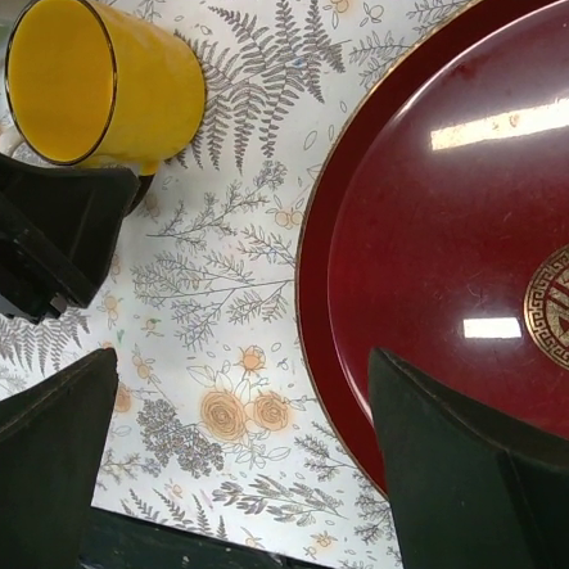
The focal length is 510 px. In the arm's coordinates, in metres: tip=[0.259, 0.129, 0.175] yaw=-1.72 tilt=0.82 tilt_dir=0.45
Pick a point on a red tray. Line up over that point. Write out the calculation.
Red tray: pixel (478, 243)
Going straight down, the gripper lands at: (391, 275)
Error right in the picture ~ 0.043 m
Error up in the picture ~ 0.021 m
Picture right, in the arm's axes = (cos(yaw), sin(yaw)) = (cos(-1.72), sin(-1.72)) = (-0.149, -0.989)
Picture up, in the arm's axes = (-sin(yaw), cos(yaw)) = (0.989, -0.149)
Move = error right * picture right + error up * picture up = 0.043 * (-0.149, -0.989) + 0.021 * (0.989, -0.149) = (0.014, -0.046) m
New position = tip + move = (0.259, 0.129) + (0.014, -0.046) = (0.273, 0.083) m
Distance to move = sqrt(0.014**2 + (-0.046)**2) = 0.048 m
Lined up to begin with (within 0.02 m)? 0.048 >= 0.02, so no
